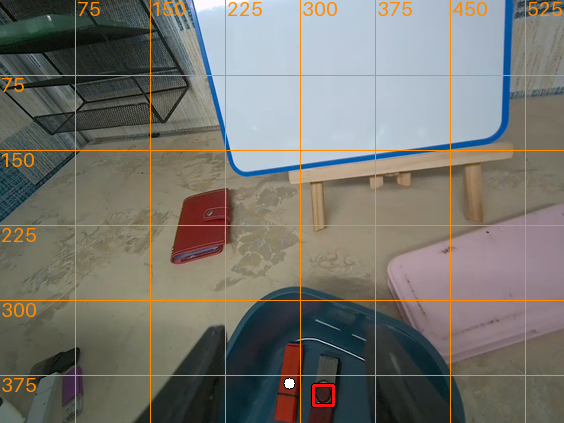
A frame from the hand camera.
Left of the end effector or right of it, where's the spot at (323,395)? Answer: Right.
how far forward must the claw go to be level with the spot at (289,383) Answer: 86 mm.
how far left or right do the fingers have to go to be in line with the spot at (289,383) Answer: 7 mm left.
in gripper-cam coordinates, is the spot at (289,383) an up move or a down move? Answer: Down.
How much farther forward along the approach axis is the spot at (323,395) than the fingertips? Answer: 73 mm.
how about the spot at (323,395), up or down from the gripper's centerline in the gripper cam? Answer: Down.
